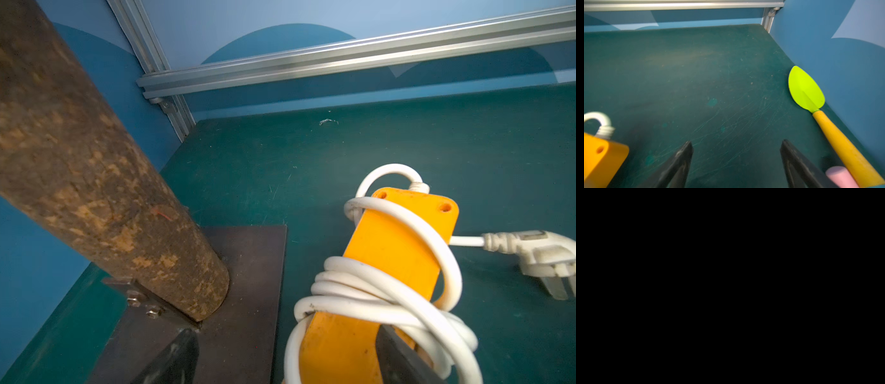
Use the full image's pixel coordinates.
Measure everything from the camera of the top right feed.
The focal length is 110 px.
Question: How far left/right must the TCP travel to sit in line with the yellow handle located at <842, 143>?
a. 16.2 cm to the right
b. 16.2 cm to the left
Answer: a

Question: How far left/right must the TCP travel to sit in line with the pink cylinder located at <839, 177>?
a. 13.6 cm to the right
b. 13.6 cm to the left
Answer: a

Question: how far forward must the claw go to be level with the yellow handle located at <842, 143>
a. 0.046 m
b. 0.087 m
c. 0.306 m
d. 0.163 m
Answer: a

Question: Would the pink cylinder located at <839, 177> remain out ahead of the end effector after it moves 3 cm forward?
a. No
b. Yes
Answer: a

